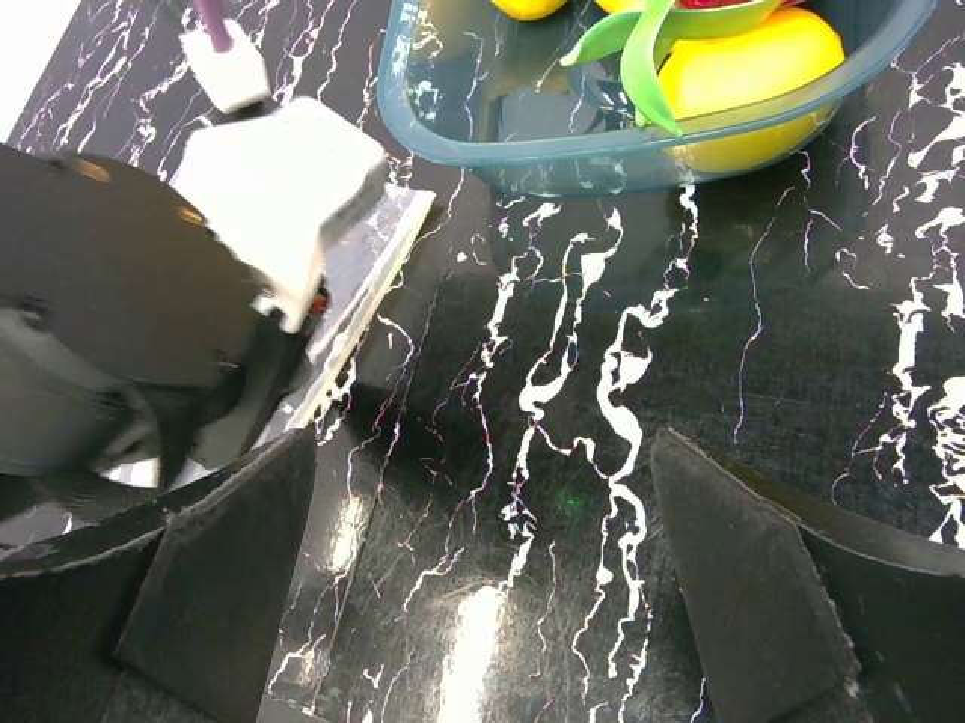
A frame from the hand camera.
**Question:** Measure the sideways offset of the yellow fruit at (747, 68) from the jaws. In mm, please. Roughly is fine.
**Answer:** Right 108 mm

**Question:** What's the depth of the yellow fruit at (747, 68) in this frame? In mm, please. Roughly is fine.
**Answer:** Approximately 238 mm

